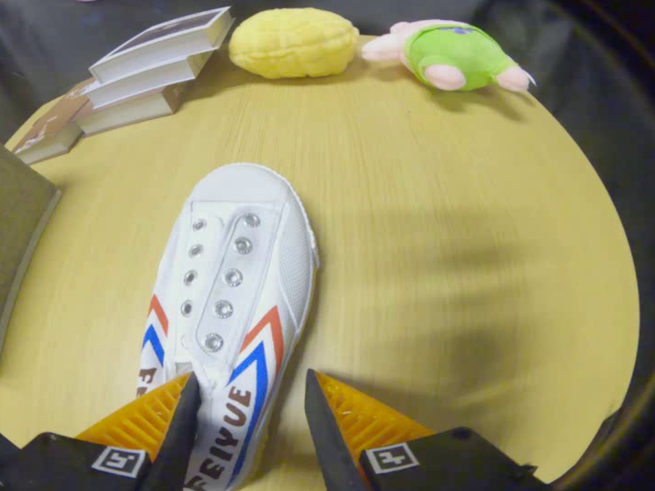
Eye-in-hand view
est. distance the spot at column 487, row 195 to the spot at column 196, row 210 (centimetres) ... 22.5
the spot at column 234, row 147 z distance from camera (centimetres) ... 26.5
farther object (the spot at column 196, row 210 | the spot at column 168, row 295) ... spot at column 196, row 210
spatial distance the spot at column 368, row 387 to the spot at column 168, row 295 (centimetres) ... 12.9
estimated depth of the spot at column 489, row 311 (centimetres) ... 17.6
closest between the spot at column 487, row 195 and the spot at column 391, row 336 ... spot at column 391, row 336
